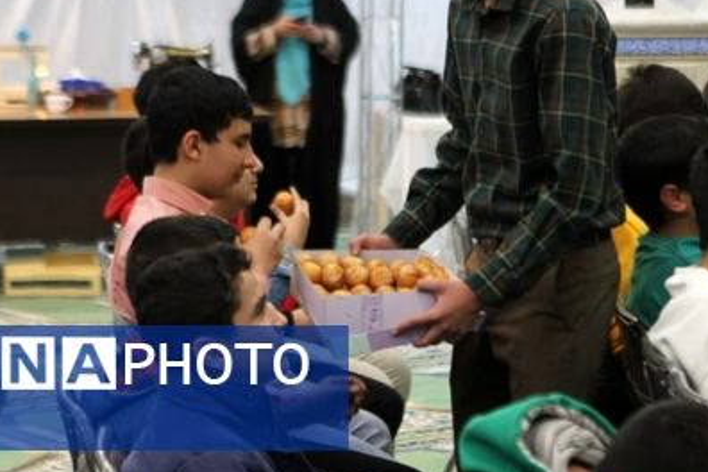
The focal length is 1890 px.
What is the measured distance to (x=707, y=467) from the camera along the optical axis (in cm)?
224

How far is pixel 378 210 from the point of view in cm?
942

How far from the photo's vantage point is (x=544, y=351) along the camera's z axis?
11.5 feet

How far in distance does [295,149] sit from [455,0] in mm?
5314

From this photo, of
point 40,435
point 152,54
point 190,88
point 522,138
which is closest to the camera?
point 522,138

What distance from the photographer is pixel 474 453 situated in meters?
2.40

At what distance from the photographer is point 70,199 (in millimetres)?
9244

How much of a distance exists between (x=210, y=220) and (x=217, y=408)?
665 millimetres

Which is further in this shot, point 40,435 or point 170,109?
point 40,435

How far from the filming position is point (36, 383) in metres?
5.75

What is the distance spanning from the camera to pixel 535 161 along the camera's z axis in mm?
3418

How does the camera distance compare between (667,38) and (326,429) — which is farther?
(667,38)

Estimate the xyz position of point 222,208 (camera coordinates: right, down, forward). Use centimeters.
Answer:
(-28, -6, 405)

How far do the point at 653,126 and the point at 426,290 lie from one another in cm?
83

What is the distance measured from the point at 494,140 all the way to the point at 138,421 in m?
0.90

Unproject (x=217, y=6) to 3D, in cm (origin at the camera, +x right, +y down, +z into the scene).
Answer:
(-82, -137, 1127)

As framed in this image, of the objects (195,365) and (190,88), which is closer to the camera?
(195,365)

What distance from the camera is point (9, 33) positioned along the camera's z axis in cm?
1104

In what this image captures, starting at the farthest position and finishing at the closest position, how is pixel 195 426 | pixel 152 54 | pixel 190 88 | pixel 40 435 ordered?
pixel 152 54
pixel 40 435
pixel 190 88
pixel 195 426

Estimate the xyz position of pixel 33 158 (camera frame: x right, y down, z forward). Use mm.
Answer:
(-1553, -377, 9164)

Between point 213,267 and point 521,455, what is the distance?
82 cm

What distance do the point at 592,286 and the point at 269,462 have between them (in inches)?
34.5

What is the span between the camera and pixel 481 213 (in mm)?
3540
